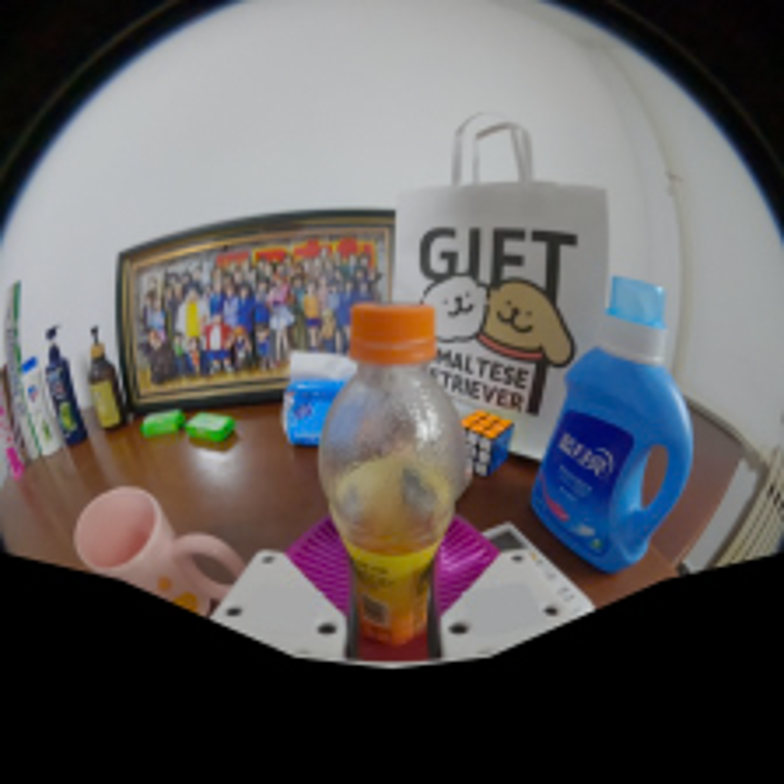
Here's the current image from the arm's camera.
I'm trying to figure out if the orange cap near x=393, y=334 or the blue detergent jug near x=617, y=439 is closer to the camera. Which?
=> That would be the orange cap.
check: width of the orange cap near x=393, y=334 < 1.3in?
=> yes
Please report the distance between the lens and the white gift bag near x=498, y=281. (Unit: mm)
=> That's 336mm.
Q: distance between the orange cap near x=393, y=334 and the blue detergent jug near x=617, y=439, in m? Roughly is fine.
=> Somewhere around 0.21m.
